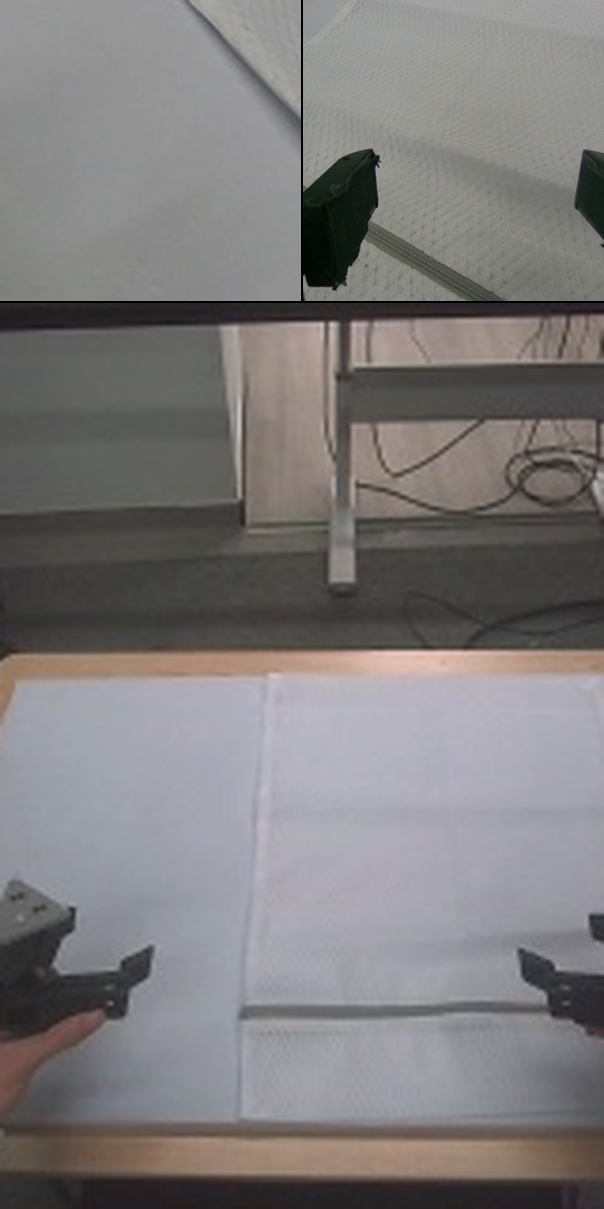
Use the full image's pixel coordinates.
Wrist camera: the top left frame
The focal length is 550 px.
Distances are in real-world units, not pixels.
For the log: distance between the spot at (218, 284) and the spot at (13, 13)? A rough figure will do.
137 millimetres

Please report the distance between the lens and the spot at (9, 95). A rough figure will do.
203 millimetres

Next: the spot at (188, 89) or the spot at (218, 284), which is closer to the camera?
the spot at (218, 284)

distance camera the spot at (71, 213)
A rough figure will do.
180 millimetres

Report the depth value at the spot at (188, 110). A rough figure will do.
215 millimetres

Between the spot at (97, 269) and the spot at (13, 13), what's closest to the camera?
the spot at (97, 269)

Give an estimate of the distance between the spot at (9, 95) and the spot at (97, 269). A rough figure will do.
76 millimetres

